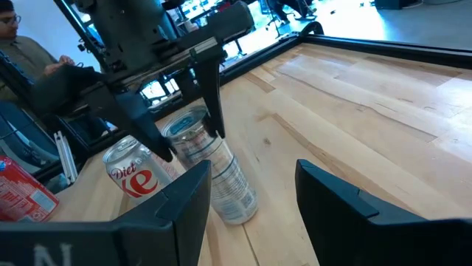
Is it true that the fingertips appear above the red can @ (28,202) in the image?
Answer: Yes.
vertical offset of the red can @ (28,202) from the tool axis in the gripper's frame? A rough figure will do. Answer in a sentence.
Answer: Shift 171 mm down.
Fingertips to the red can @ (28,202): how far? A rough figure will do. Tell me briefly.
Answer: 424 mm in a straight line.
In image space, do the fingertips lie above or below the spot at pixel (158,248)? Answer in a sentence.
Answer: In the picture, the fingertips are above the spot at pixel (158,248).
